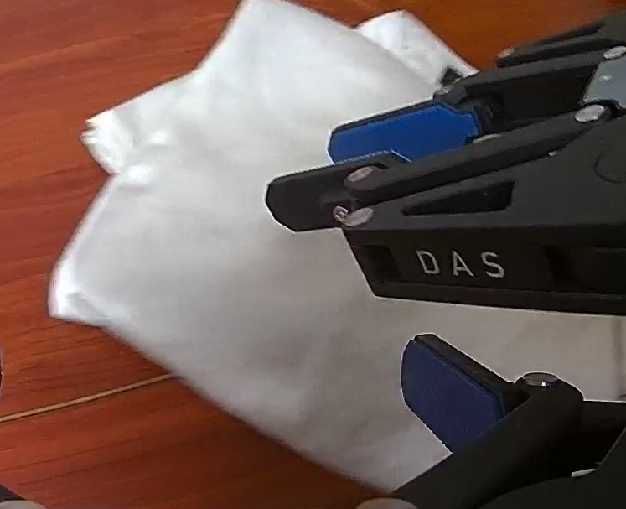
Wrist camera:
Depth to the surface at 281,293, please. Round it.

0.30 metres

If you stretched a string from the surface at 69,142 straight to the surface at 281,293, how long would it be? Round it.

0.15 metres

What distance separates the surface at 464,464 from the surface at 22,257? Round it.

0.27 metres

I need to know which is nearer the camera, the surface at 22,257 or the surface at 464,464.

The surface at 464,464

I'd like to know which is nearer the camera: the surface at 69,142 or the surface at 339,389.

The surface at 339,389

